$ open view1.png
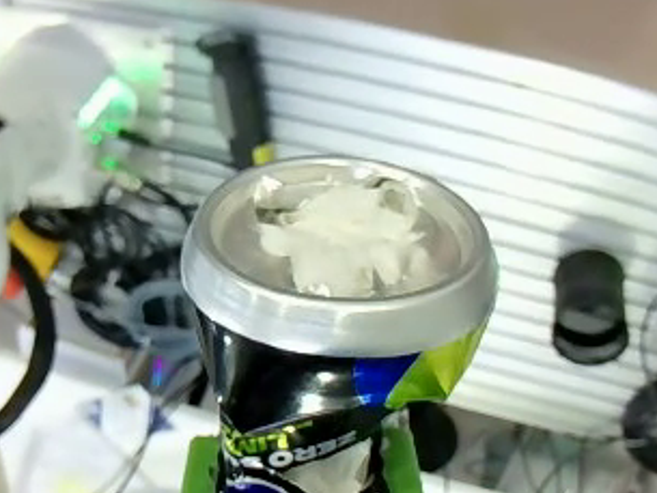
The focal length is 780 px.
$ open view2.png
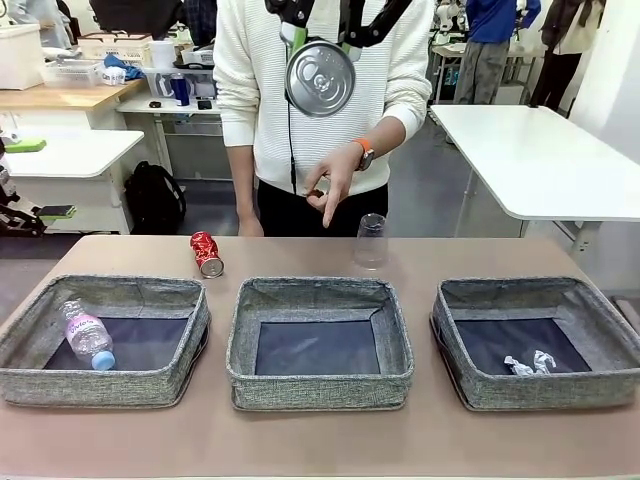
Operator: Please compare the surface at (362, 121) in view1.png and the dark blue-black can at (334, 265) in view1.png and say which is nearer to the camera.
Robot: dark blue-black can at (334, 265) in view1.png
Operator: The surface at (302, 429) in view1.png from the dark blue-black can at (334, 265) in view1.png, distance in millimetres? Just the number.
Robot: 27
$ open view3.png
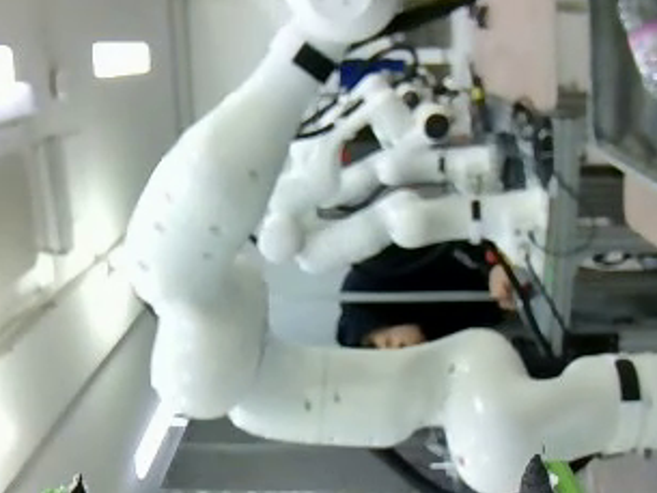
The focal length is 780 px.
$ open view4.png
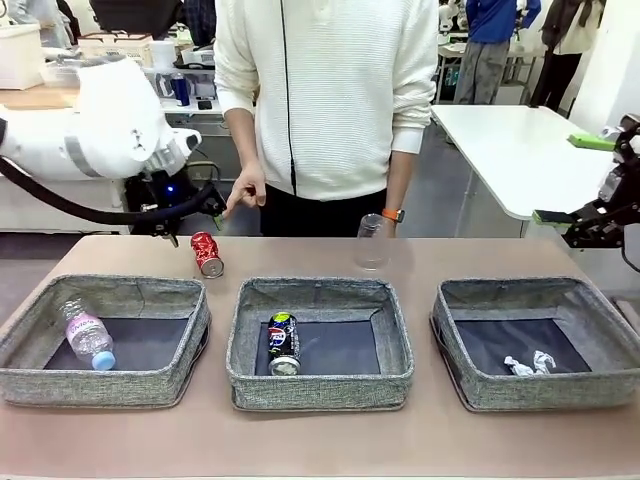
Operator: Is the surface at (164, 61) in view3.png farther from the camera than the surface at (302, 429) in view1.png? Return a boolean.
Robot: true
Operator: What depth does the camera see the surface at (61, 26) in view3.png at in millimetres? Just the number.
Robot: 3439
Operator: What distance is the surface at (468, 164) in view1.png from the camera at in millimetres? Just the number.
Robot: 799
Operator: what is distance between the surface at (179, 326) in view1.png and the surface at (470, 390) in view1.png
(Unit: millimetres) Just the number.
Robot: 379
